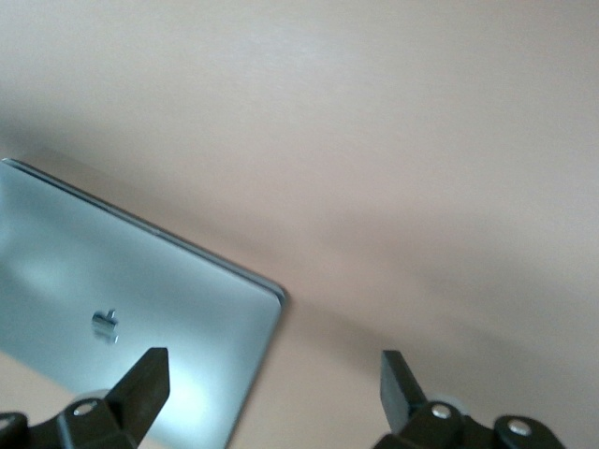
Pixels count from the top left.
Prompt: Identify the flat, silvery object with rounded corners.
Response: It is a closed Apple laptop.

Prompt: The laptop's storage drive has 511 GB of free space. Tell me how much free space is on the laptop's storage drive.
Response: The laptop's storage drive has 511 GB of free space.

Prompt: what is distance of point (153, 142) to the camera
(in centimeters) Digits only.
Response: 30.6

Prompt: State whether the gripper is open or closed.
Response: Open

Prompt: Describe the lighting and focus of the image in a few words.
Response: Dim, soft and slightly blurry

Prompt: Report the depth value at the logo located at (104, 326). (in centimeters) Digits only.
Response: 34.8

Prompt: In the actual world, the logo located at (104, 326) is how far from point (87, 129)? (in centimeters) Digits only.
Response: 18.6

